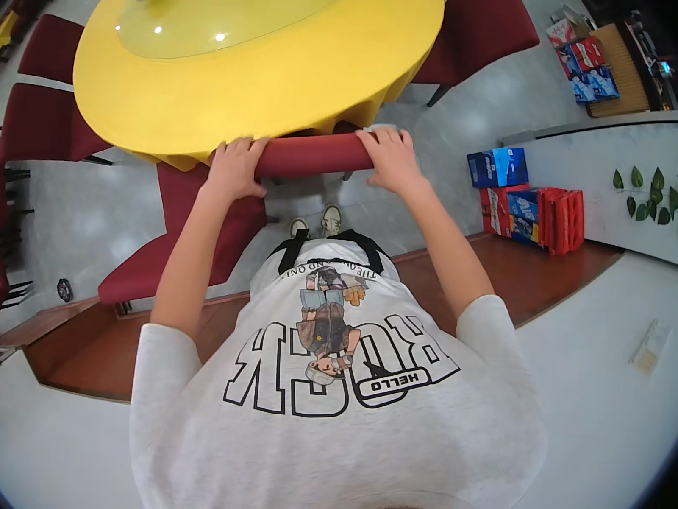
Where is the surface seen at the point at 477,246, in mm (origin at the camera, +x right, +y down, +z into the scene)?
(871, -48, 1480)

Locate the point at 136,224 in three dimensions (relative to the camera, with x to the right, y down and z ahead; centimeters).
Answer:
(-126.1, -18.2, 126.9)

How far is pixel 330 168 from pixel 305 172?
1.94 inches

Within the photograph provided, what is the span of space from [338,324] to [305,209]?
119.8 centimetres

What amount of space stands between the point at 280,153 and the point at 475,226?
60.47 inches

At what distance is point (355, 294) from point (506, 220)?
1396 millimetres

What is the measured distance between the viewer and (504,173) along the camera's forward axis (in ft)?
4.036

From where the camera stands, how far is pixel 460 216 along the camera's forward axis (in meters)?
1.583

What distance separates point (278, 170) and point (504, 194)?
4.527ft

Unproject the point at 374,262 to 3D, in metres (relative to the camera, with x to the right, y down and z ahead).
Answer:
(0.072, 0.016, 0.521)

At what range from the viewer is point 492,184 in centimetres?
132.3

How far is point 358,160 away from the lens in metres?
0.504

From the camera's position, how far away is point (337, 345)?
26.0 centimetres

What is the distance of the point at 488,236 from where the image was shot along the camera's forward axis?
1483 mm

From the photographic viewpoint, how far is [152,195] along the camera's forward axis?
4.149 feet

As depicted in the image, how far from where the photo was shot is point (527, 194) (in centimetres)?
107.0

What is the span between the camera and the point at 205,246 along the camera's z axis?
13.58 inches

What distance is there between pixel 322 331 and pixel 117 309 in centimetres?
195.4
